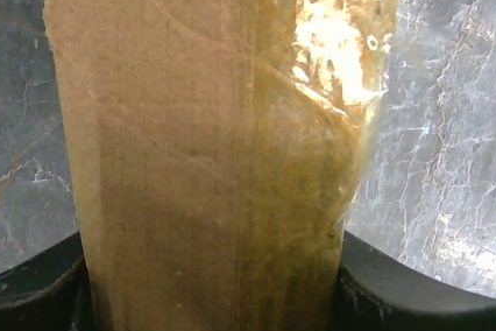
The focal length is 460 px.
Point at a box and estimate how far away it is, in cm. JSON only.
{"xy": [220, 76], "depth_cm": 7.1}
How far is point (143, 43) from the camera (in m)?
0.07
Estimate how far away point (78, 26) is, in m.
0.07
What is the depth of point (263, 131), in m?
0.07
